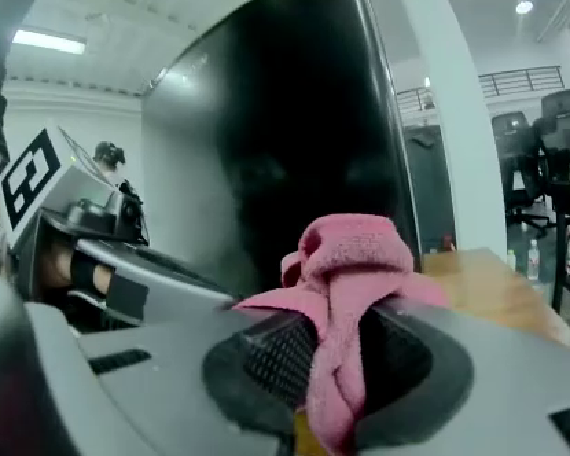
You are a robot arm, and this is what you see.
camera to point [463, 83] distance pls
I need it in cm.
Around 53.1 cm
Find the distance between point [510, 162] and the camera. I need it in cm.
Around 100.7 cm
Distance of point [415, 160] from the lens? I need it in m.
Around 1.114 m
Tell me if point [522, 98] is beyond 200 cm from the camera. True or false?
True
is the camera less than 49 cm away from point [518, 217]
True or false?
False
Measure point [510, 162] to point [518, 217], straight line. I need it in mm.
Around 670 mm
